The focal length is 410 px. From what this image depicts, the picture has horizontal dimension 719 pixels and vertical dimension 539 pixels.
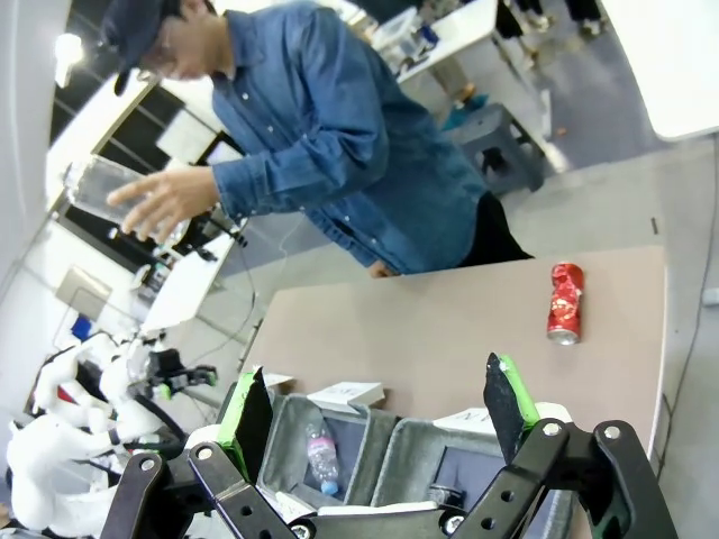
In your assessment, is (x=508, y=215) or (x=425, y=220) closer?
(x=425, y=220)

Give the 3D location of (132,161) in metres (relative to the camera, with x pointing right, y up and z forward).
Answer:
(-3.504, 1.787, 5.454)

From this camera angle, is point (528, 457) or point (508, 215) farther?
point (508, 215)

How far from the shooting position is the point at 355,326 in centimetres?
99.7

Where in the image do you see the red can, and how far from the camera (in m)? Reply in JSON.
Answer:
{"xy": [564, 301], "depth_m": 0.583}

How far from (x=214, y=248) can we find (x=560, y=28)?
10.232ft

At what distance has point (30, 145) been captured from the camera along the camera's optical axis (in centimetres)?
252.3

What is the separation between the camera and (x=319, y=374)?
1002mm

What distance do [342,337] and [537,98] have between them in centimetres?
230.1

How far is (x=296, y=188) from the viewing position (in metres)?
0.605

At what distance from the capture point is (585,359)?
1.794 ft

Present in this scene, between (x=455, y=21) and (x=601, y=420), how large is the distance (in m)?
2.219

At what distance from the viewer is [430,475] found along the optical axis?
619mm

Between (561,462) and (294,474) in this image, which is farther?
(294,474)

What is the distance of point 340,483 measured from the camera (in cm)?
74.3

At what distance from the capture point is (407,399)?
764 mm

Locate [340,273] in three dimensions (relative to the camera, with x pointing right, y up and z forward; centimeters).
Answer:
(-12.8, 2.7, 273.3)

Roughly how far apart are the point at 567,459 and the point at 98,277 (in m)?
6.278
